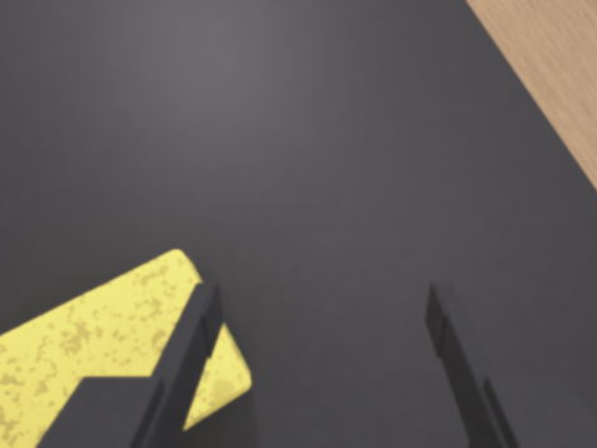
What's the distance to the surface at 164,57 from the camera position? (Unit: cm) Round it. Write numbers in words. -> Twenty-one centimetres
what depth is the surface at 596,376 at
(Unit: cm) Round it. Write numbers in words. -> Twenty centimetres
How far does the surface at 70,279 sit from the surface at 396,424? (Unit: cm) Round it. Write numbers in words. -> Sixteen centimetres
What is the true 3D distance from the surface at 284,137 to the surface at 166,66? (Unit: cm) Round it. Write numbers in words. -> Seven centimetres
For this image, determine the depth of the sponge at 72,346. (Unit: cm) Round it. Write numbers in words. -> Fourteen centimetres
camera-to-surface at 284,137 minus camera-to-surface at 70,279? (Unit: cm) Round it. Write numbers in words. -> Three centimetres
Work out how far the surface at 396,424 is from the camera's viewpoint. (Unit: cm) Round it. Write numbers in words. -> Nineteen centimetres
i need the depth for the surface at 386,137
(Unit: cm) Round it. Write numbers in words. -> Twenty-two centimetres
